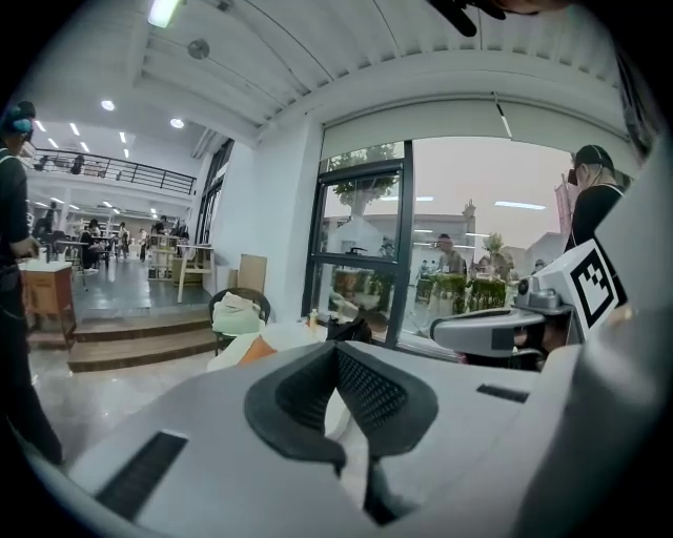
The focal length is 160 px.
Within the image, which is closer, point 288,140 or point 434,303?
point 434,303

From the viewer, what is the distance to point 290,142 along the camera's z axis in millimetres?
1503

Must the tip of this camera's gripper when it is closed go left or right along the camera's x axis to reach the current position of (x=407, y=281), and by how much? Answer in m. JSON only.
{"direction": "right", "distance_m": 0.539}

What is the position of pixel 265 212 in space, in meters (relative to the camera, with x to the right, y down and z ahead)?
(-0.774, -0.610, 1.664)

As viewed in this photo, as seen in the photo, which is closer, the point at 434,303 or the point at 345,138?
the point at 434,303

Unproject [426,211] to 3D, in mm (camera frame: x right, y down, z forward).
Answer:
(708, -422, 1082)

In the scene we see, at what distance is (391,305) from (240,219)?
2234 millimetres

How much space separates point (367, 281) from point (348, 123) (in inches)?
66.06

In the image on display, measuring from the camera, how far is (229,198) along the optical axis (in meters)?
2.369

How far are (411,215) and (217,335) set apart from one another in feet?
5.796

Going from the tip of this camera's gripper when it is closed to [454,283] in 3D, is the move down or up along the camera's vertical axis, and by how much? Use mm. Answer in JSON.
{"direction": "down", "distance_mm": 68}

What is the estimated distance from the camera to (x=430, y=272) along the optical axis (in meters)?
1.085

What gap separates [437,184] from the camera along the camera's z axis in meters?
1.021

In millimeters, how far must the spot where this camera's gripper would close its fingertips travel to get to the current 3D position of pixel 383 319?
1343

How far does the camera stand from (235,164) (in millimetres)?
2426

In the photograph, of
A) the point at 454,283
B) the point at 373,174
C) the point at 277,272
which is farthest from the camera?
the point at 277,272

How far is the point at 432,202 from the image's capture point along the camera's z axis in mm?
1053

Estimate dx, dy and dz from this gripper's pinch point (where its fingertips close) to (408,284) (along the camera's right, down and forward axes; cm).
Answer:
(56.5, 8.3, 104.1)

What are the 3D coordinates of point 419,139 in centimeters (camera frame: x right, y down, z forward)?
(69.7, -104.8, 100.2)

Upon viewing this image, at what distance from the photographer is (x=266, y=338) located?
106.0 cm

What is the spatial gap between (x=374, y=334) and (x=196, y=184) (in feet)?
22.896

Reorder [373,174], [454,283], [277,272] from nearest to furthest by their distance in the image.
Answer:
[454,283]
[373,174]
[277,272]

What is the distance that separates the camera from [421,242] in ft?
3.655

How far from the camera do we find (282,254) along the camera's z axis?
1.453 meters

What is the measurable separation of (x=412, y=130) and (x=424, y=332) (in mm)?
1685

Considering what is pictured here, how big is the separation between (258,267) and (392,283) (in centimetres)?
140.5

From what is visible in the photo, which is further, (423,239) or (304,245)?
(304,245)
